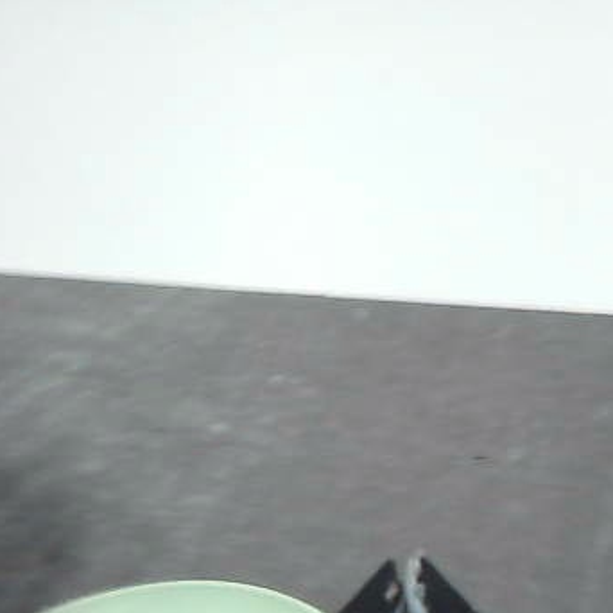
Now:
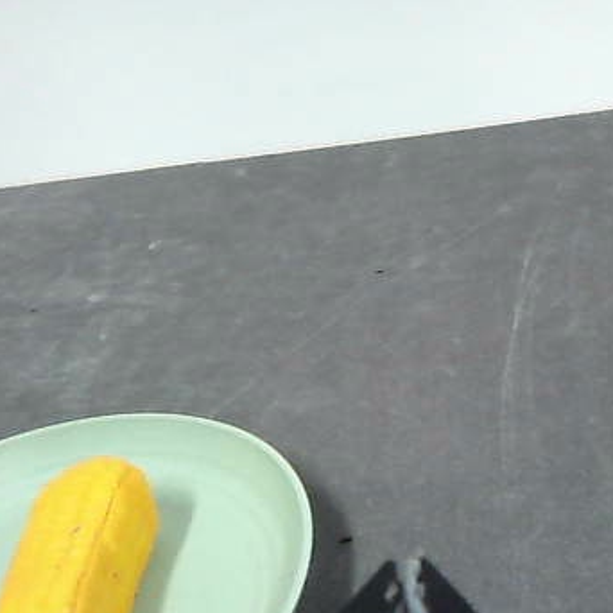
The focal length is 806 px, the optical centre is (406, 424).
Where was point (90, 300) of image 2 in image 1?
[212, 429]
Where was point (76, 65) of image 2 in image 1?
[235, 194]
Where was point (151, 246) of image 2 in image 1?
[273, 380]
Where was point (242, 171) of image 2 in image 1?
[365, 313]
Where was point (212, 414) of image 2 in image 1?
[309, 592]
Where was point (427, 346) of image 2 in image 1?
[515, 555]
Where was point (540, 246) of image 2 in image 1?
out of view
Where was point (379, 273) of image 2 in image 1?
[477, 460]
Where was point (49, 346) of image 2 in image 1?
[171, 474]
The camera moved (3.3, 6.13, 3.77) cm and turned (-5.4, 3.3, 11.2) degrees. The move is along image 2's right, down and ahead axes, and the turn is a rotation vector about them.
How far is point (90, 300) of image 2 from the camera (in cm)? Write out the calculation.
Match in image 1: (212, 429)
Lens distortion: small
Corrected for the turn = (212, 429) rotated by (5.4, -3.3, -11.2) degrees = (159, 396)
Parallax in y = 396 - 300 = 96 px
Pixels from centre = 396 - 424 = -28 px
Depth = (focal length * move down - pixels from centre * move ahead) / parallax = (806 * 6.13 - (-28) * 3.77) / 96 = (4940.78 - (-105.56)) / 96 = 5046.34 / 96 = 52.6 cm
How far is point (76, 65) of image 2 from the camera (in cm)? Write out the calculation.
Match in image 1: (235, 194)
Lens distortion: small
Corrected for the turn = (235, 194) rotated by (5.4, -3.3, -11.2) degrees = (129, 150)
Parallax in y = 150 - 65 = 85 px
Pixels from centre = 150 - 424 = -274 px
Depth = (focal length * move down - pixels from centre * move ahead) / parallax = (806 * 6.13 - (-274) * 3.77) / 85 = (4940.78 - (-1032.98)) / 85 = 5973.76 / 85 = 70.3 cm
